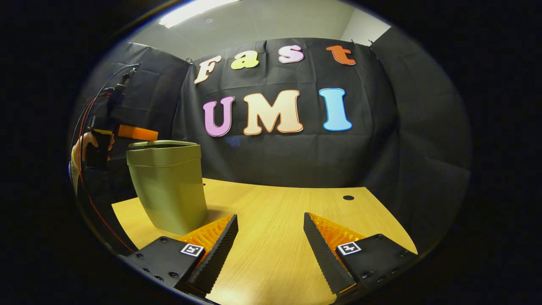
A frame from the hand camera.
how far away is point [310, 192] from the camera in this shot 67.6 cm
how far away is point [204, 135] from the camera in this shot 91.9 cm
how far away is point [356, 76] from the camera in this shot 52.5 cm
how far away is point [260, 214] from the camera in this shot 47.2 cm
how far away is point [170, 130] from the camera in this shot 91.5 cm
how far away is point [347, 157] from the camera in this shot 65.1 cm
